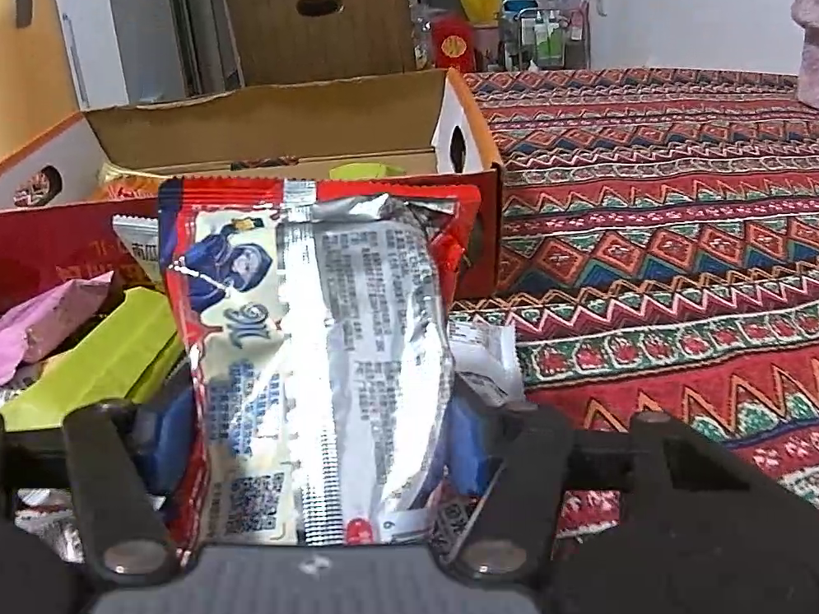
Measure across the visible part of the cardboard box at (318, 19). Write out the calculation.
True span ≈ 37.4 cm
Edge pixels: (231, 28), (410, 10)
Apparent span = √((410 - 231)² + (28 - 10)²) = 180 px
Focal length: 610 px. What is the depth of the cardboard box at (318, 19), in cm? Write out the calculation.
Distance from the camera = focal length · true span / apparent span = 610 · 37.4 / 180 = 126.7 cm
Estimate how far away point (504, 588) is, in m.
0.051
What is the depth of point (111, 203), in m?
0.290
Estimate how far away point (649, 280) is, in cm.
28.9
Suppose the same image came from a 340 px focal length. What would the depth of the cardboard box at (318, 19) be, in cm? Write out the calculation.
Distance from the camera = focal length · true span / apparent span = 340 · 37.4 / 180 = 70.6 cm
